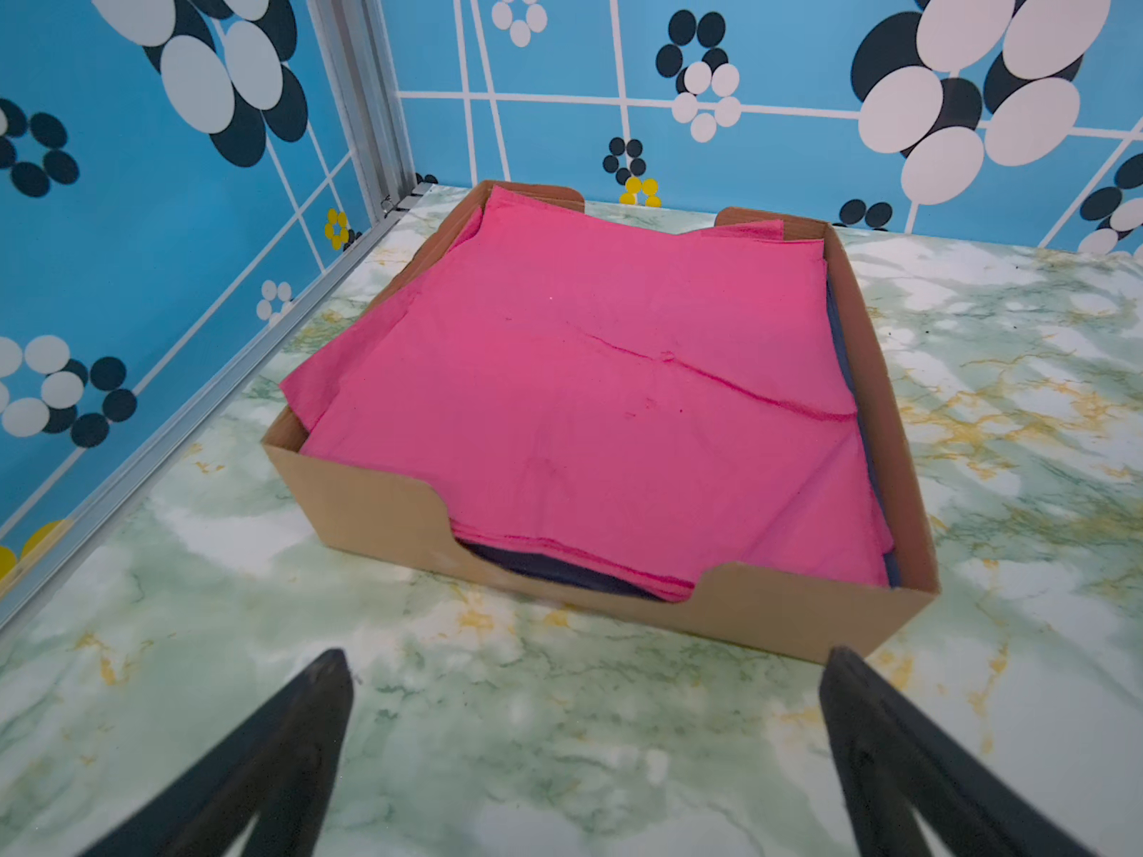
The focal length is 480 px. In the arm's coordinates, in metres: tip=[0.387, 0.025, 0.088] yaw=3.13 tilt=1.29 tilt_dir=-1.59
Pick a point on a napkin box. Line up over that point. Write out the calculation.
Napkin box: at (371, 512)
Spot straight below the gripper: (574, 774)
Offset right in the picture ≈ -0.070 m
Offset up in the picture ≈ 0.061 m
Picture right, in the arm's axes = (cos(yaw), sin(yaw)) = (cos(3.13), sin(3.13)) = (-1.000, 0.012)
Picture up, in the arm's axes = (-sin(yaw), cos(yaw)) = (-0.012, -1.000)
Move = offset right × picture right + offset up × picture up = -0.070 × (-1.000, 0.012) + 0.061 × (-0.012, -1.000) = (0.069, -0.062) m
Goal = tip + move = (0.387, 0.025) + (0.069, -0.062) = (0.456, -0.037) m
Distance to move = √(0.069² + (-0.062)²) = 0.093 m
Lined up already (within 0.02 m)? 0.093 ≥ 0.02, so no
